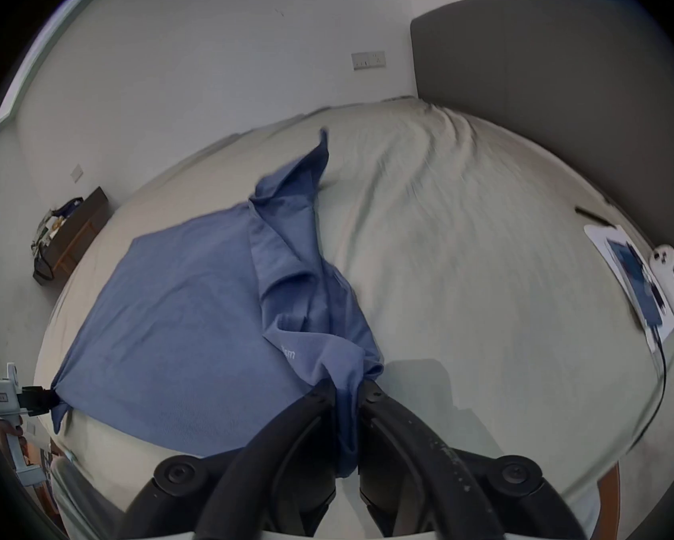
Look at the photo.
In this image, the depth of pixel (x=443, y=359) is roughly 0.152 m.
Looking through the camera, pixel (x=261, y=192) is about 0.347 m away.
Pixel (x=198, y=345) has a depth from the camera of 0.201 m.
The Euclidean distance from pixel (x=432, y=357) to pixel (x=288, y=102) measures 1.337 m.
